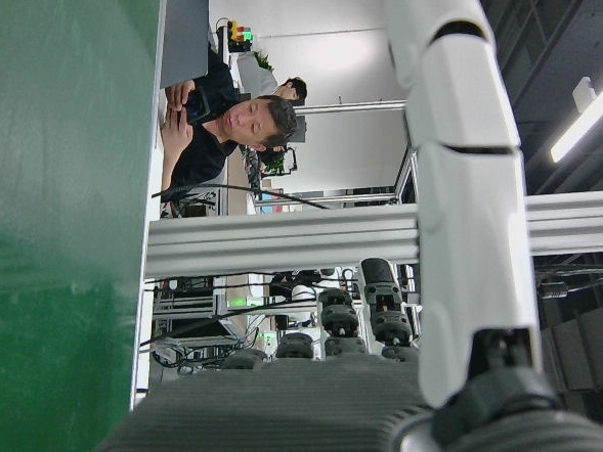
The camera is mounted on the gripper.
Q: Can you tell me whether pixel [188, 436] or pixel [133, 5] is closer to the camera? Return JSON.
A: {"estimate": "pixel [188, 436]"}
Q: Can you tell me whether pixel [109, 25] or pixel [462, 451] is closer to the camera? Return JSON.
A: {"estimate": "pixel [462, 451]"}
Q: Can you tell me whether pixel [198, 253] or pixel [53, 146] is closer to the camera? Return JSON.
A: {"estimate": "pixel [53, 146]"}
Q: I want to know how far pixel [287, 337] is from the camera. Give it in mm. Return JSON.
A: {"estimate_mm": 205}
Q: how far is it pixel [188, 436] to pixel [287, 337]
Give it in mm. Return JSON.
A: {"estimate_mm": 130}
